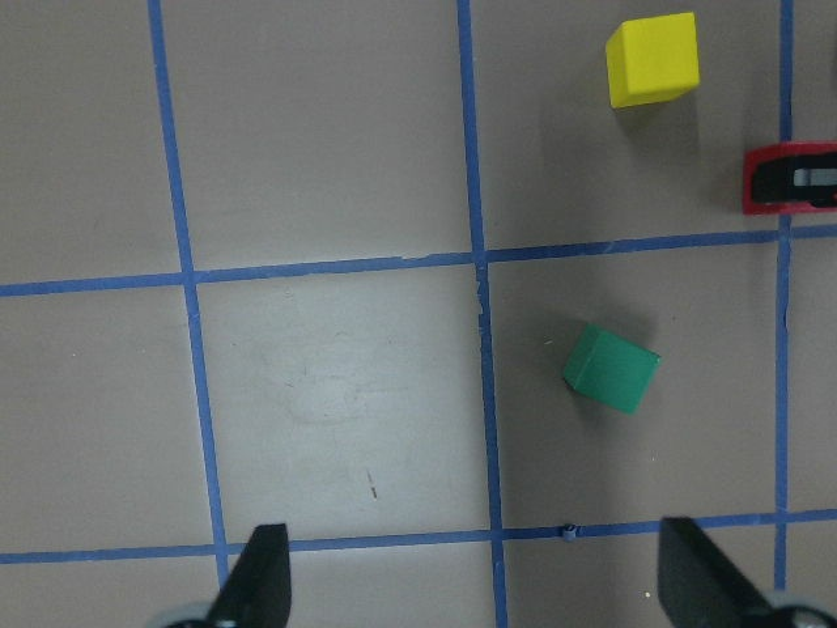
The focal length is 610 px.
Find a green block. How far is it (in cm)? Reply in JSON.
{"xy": [608, 369], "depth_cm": 44.9}
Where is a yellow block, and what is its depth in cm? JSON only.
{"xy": [651, 51], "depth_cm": 42.0}
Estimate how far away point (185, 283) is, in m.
0.50
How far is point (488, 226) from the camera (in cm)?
48.8
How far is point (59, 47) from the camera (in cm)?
47.8
